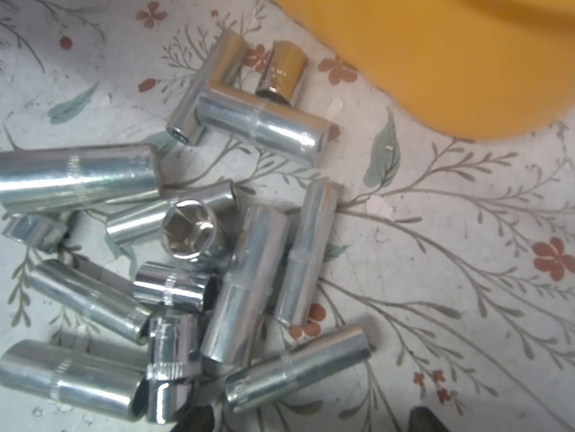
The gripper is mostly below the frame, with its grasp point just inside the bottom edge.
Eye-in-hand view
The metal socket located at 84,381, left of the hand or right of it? left
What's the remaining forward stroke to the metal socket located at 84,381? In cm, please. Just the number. 0.7
